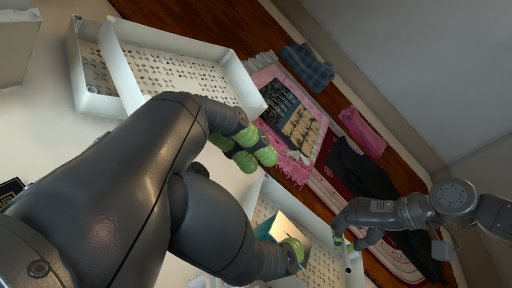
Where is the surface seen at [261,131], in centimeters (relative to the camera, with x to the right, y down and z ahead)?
(0.4, -0.9, 19.9)

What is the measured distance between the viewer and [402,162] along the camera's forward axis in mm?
1884

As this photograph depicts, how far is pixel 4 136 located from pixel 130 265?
492 mm

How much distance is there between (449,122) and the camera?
6.751ft

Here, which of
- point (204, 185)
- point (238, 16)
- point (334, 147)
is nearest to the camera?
point (204, 185)

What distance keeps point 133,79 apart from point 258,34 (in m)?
1.08

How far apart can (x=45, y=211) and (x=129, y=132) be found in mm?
39

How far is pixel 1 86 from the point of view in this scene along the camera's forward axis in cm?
45.2

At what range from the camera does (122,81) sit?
524 mm

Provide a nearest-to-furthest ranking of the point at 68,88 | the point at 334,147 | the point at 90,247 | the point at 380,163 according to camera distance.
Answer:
1. the point at 90,247
2. the point at 68,88
3. the point at 334,147
4. the point at 380,163

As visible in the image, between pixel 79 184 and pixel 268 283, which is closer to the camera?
pixel 79 184

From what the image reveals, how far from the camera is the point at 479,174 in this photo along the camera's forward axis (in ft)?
6.11

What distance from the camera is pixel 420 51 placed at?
76.52 inches

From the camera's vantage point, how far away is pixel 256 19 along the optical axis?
5.226 feet

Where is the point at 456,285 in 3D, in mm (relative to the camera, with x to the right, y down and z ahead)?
(863, 609, 1243)

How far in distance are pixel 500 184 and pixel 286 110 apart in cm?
149.8

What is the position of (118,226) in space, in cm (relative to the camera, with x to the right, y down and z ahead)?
(-3.5, 2.1, 7.3)

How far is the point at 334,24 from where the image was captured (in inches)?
80.92

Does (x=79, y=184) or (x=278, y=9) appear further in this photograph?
(x=278, y=9)

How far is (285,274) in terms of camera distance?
14.5 centimetres

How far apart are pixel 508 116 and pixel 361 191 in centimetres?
155.3

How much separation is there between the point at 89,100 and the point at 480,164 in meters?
2.30
